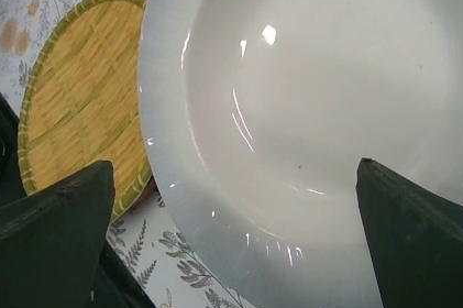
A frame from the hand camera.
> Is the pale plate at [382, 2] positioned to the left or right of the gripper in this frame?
right
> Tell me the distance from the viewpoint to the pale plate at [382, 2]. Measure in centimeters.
16.1
